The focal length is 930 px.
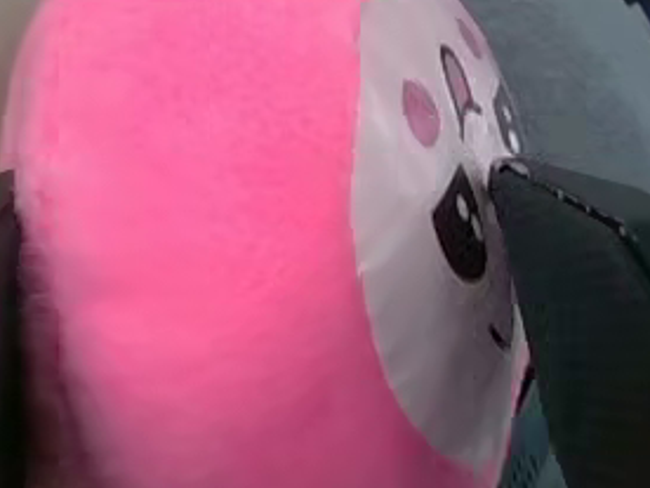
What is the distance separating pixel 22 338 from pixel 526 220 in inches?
2.04

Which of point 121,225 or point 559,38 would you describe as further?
point 559,38

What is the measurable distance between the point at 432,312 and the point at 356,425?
0.01 metres

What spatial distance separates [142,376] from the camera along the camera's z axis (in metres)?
0.08

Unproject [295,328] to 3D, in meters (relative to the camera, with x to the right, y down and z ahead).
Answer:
(-0.003, 0.007, 0.081)

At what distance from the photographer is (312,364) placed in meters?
0.08

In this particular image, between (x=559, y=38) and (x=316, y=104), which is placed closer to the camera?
(x=316, y=104)

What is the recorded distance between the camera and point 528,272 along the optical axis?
0.10m

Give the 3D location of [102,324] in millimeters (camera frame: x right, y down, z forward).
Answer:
(-19, 7, 78)

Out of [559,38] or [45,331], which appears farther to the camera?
[559,38]

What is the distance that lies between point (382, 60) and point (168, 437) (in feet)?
0.14

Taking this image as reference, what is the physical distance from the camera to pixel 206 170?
0.264 feet

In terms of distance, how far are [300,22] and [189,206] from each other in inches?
0.86

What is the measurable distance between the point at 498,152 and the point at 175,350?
55 mm

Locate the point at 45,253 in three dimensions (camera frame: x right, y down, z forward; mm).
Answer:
(-24, 1, 79)

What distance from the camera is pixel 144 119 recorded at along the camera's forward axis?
8.1cm

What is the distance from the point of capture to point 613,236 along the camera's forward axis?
8.0cm

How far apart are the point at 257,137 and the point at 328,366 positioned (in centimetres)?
2.1

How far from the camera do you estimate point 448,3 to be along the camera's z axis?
0.382 ft

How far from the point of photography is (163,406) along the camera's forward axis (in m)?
0.08

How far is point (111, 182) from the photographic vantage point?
7.9 centimetres
